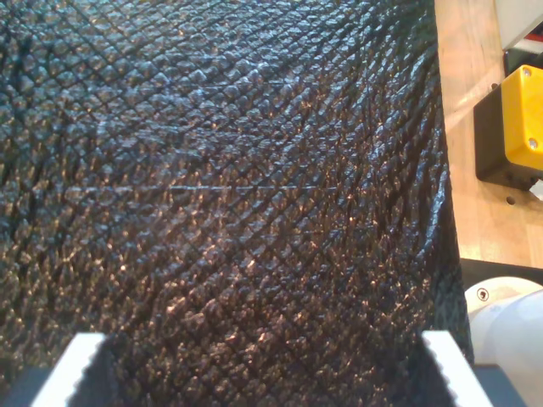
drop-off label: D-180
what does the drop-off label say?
it says D-180

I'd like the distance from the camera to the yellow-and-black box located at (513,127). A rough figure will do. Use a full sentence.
In camera coordinates, the yellow-and-black box located at (513,127) has a depth of 364 mm.

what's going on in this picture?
a shiny, dark quilted-looking sheet covers most of a light wooden surface, with a yellow and black box and some white rounded equipment off to the right and two blurry gripper tips at the bottom.

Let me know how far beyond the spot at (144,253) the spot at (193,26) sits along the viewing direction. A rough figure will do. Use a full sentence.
Measured from the camera, the spot at (193,26) sits behind the spot at (144,253) by 58 mm.

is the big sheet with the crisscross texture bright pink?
no, the sheet is dark, pretty much black with shiny highlights.

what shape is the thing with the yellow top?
it's boxy, like a block with slightly rounded corners.

